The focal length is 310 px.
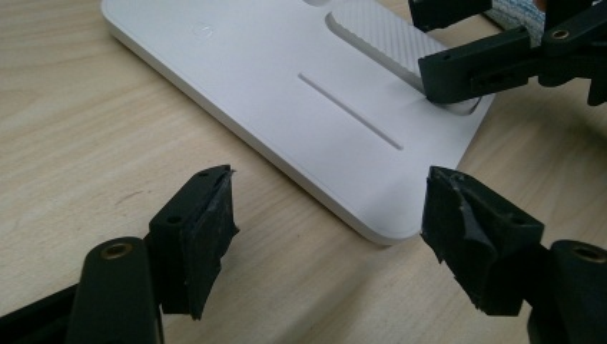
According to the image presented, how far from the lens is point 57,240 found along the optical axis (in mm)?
98

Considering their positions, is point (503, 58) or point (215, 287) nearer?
point (215, 287)

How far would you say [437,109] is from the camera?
0.497 ft

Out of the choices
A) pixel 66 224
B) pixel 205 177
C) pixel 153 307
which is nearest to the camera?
pixel 153 307

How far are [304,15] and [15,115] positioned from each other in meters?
0.13

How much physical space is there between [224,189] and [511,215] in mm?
68

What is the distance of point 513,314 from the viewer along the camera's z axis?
70 mm

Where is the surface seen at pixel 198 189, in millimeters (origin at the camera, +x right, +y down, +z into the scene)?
(-24, 4, 72)

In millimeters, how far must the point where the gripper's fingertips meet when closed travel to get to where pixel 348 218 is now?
13

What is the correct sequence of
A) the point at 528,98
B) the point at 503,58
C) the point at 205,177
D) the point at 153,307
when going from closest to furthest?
the point at 153,307 → the point at 205,177 → the point at 503,58 → the point at 528,98

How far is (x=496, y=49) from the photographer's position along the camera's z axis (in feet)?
0.40

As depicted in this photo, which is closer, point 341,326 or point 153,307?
point 153,307

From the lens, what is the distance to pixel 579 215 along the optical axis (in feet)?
0.51

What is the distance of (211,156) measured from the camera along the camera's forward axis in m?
0.13

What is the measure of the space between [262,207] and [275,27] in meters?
0.09

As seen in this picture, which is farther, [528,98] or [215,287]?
[528,98]

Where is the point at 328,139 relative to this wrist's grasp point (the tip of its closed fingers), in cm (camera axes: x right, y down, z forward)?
(0.1, -2.1, 1.4)

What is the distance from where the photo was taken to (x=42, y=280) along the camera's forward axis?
9.2 cm

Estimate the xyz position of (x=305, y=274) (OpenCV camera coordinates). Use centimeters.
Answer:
(0.1, 3.6, 11.1)

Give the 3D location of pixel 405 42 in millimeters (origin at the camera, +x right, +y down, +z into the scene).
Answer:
(55, -70, 166)

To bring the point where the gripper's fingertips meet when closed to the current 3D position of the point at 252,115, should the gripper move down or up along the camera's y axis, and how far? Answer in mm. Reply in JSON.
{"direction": "up", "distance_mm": 30}

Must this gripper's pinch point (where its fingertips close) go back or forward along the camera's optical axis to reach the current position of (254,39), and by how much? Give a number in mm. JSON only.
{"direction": "forward", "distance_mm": 34}

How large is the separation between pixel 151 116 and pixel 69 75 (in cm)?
3.9

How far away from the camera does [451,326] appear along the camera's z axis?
0.11 metres

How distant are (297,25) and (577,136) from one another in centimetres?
18.4

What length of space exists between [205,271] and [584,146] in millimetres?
230

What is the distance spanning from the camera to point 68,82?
0.417 feet
